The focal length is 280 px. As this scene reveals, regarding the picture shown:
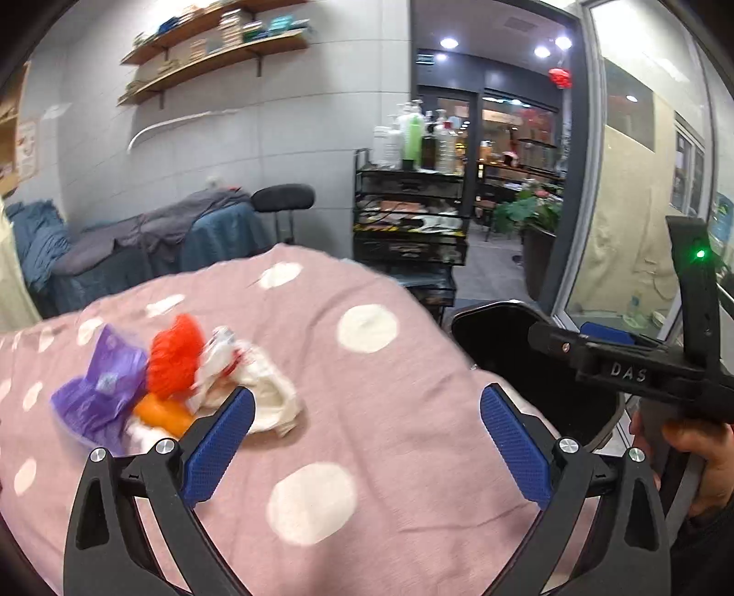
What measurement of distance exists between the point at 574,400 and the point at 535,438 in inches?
17.01

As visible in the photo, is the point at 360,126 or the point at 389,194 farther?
the point at 360,126

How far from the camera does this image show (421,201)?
2.722 feet

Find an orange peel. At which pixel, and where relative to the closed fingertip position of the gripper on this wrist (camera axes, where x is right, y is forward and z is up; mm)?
[162,414], offset (-176, 51, -57)

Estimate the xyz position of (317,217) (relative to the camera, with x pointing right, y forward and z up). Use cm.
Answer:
(-25.6, 136.7, 46.1)

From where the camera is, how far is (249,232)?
1.164 m

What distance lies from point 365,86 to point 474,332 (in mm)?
1206

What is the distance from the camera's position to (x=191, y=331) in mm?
220

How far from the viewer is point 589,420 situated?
321mm

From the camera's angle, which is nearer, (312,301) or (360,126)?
(312,301)

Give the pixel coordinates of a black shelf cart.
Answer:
(412, 225)

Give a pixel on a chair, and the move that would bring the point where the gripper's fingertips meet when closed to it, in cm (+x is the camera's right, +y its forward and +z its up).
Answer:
[282, 199], offset (-40.0, 107.9, 54.0)

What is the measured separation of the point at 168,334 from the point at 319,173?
4.102 feet

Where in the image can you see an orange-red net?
[174, 355]

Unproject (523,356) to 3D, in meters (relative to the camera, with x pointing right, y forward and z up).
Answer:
(0.293, 0.469, -0.093)

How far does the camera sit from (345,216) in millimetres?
1358

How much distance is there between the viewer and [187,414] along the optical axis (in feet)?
0.646

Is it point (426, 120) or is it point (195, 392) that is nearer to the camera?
point (195, 392)

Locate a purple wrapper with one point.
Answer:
[98,390]

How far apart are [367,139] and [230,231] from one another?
74.2 cm

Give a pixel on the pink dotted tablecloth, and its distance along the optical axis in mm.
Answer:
(321, 366), 274 mm

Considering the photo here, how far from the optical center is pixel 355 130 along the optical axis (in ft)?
3.708

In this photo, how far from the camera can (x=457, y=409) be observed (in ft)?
0.671
